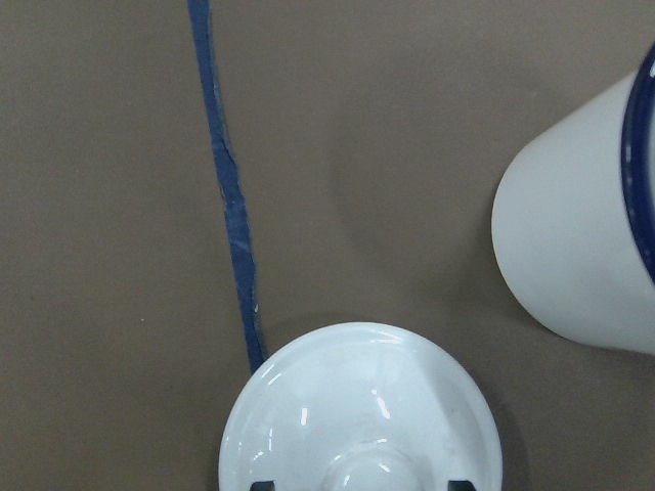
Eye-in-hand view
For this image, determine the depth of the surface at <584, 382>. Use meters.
It's roughly 0.205 m from the lens.
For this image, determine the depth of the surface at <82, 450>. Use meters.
It's roughly 0.191 m from the lens.
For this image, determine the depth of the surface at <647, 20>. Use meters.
It's roughly 0.223 m from the lens.
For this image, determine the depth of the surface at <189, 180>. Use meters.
It's roughly 0.204 m from the lens.
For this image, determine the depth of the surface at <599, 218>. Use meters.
It's roughly 0.127 m from the lens.
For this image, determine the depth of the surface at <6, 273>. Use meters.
It's roughly 0.196 m from the lens.
